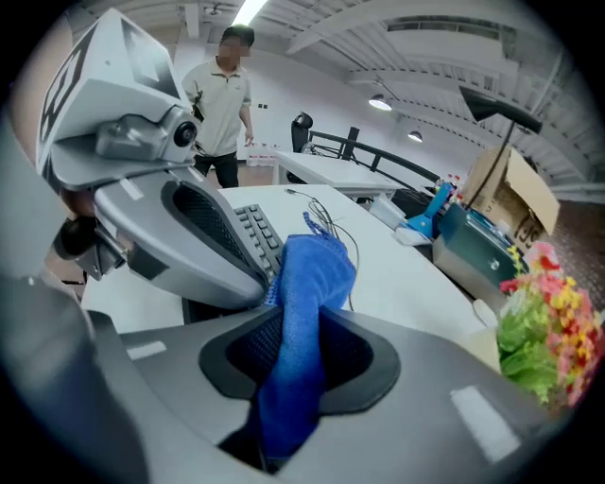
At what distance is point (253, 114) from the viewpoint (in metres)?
2.399

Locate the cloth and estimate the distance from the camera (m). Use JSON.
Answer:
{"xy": [307, 285], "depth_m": 0.100}

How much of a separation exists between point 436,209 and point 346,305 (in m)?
0.413

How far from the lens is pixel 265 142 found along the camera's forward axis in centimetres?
288.4

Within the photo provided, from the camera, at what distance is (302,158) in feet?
2.787

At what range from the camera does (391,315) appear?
156 millimetres

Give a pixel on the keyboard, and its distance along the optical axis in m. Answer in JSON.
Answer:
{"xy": [250, 224], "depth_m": 0.197}

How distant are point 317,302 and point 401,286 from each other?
18.0cm

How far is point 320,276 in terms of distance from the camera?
10.9 cm

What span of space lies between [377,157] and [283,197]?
161.0cm

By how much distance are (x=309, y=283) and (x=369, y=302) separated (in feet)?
0.383

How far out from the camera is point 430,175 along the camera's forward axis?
965 mm

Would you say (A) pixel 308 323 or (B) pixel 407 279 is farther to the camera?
(B) pixel 407 279

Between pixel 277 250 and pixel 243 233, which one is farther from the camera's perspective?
pixel 277 250

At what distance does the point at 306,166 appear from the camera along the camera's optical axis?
2.198ft

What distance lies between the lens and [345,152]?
264.0cm

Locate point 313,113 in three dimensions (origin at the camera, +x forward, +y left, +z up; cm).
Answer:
(283.4, -22.9, 301.9)

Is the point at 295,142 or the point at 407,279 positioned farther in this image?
the point at 295,142

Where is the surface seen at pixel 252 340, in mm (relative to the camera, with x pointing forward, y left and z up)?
(59, 25, -51)
